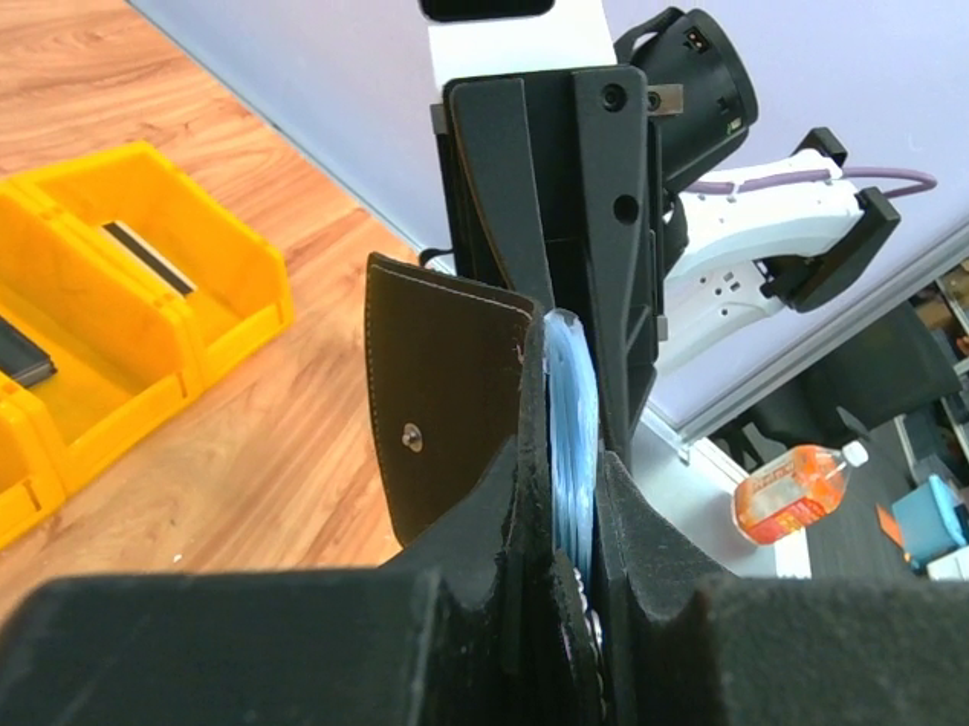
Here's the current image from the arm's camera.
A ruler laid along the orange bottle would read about 20.9cm.
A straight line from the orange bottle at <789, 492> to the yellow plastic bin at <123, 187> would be 82.9cm long.
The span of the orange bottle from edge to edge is 9.8cm.
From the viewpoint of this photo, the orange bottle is 91.1cm away.
